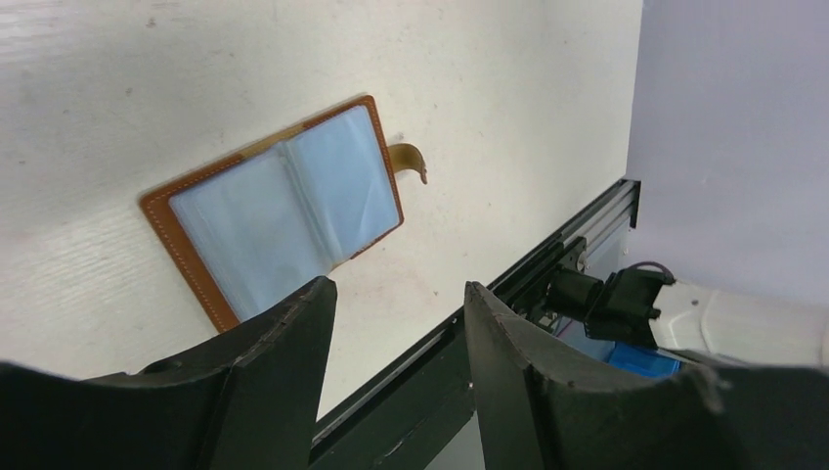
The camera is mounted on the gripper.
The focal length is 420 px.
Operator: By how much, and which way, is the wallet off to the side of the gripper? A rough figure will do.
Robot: Left by 3 inches
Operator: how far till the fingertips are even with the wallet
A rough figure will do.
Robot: 3 inches
